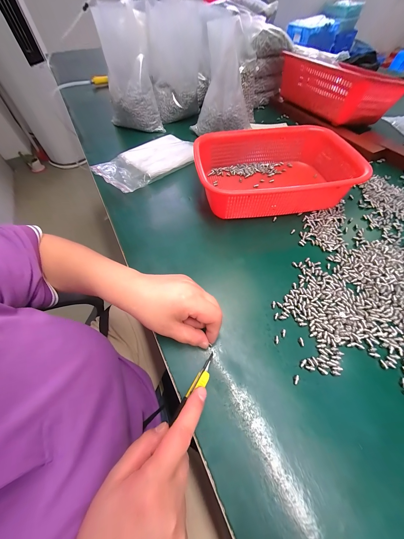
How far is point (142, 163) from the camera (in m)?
0.464
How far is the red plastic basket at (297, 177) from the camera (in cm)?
37.8
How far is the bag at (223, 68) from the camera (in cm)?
45.7
